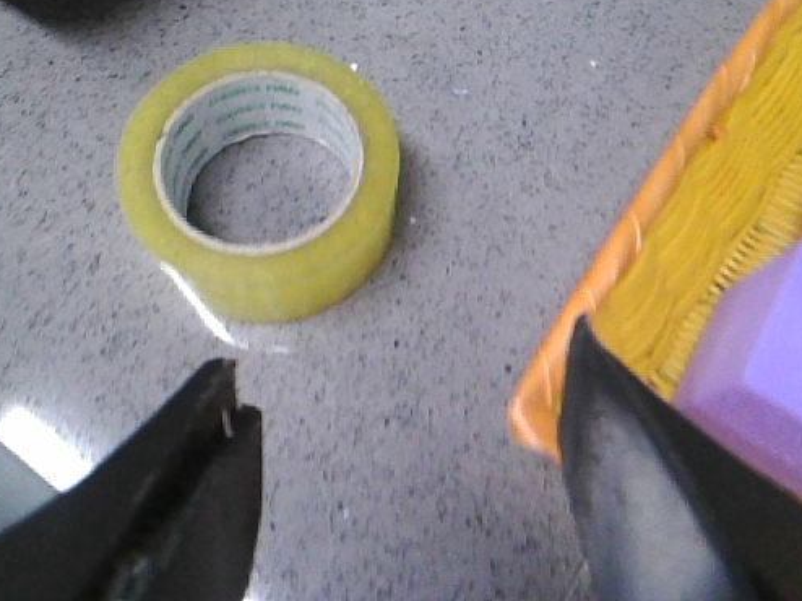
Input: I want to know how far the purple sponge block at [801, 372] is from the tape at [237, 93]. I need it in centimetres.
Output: Roughly 23 cm.
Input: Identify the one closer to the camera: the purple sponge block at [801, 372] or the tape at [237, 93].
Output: The purple sponge block.
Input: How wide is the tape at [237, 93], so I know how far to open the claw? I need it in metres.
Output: Roughly 0.12 m.
